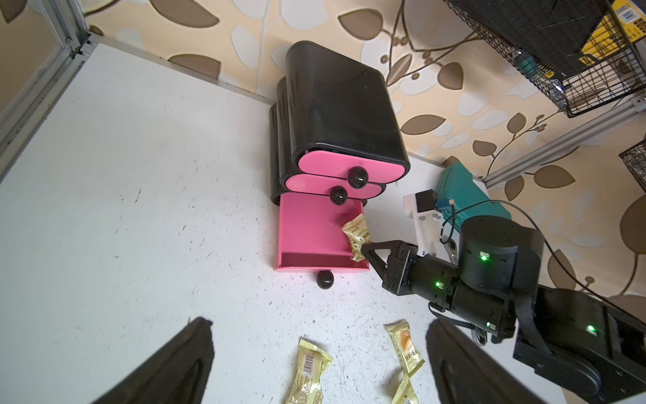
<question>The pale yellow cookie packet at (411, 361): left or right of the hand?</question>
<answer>right</answer>
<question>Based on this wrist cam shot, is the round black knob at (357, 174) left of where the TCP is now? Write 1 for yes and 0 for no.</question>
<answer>0</answer>
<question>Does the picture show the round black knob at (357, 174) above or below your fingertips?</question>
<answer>above</answer>
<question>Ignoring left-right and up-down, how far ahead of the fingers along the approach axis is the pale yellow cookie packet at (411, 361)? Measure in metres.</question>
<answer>0.182 m</answer>
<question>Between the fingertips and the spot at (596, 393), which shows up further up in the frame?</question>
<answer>the fingertips</answer>
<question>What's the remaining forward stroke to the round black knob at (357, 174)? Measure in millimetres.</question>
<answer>247 mm</answer>
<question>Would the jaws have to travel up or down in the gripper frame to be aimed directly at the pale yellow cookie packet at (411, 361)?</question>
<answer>down</answer>
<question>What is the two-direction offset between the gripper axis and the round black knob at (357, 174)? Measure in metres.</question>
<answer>right: 0.052 m, down: 0.028 m</answer>
